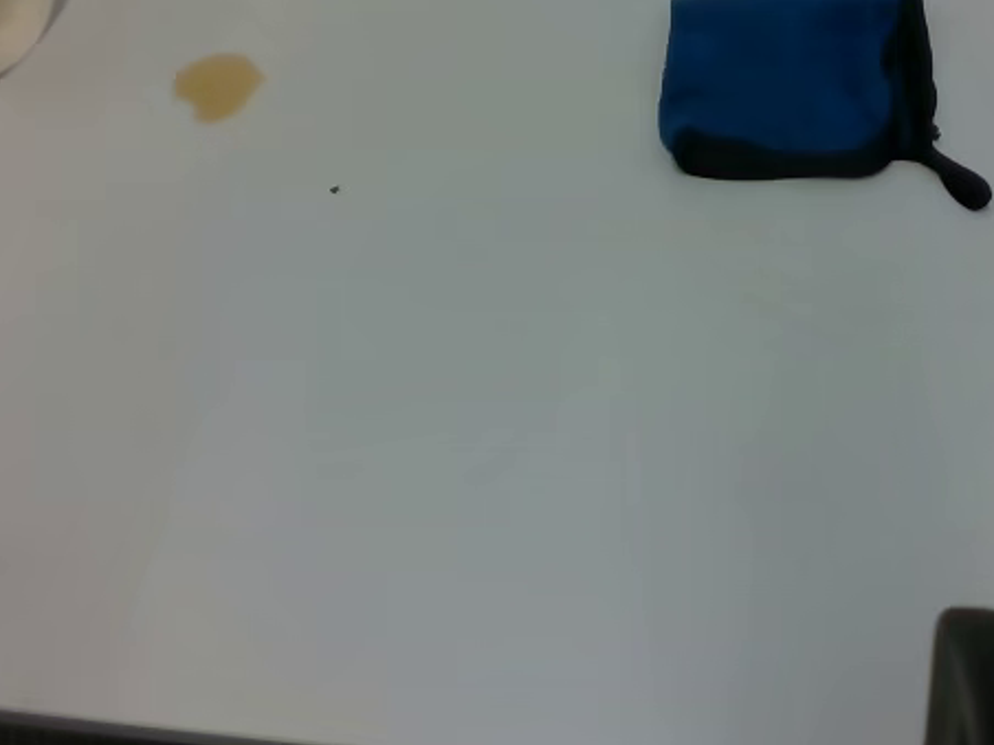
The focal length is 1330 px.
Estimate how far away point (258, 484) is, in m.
0.52
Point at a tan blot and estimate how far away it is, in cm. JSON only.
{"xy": [218, 86], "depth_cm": 63.7}
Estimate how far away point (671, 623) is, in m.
0.49
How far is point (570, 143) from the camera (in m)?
0.61
